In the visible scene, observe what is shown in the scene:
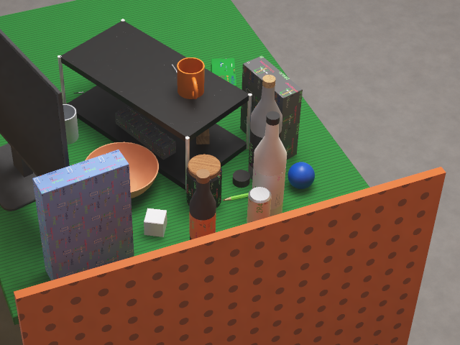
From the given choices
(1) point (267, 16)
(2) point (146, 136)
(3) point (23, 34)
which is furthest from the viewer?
(1) point (267, 16)

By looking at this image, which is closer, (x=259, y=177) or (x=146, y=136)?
(x=259, y=177)

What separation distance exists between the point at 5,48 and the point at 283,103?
67.4cm

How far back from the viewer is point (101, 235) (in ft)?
7.708

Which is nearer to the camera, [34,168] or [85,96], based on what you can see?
[34,168]

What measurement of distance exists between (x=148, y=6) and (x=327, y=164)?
84.8 cm

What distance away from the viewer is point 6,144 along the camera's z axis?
8.875 feet

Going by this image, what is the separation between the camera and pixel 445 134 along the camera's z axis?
3813 millimetres

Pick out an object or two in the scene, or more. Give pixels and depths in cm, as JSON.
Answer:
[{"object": "cap", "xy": [241, 178], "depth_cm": 261.7}, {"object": "monitor", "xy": [27, 126], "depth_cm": 240.3}]

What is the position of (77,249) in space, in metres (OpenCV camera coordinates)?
(-0.336, 0.169, 2.339)

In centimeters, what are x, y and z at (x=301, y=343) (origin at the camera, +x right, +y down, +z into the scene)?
(16.9, 40.4, 249.6)

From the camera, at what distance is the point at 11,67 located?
2333 mm

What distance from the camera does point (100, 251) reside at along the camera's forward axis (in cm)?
238.2

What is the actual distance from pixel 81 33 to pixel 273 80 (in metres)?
0.841

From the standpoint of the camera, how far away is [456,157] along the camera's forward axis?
3727 mm

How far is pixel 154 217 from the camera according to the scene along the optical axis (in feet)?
8.128

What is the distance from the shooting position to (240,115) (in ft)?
9.272

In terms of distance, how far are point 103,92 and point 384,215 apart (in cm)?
93.1
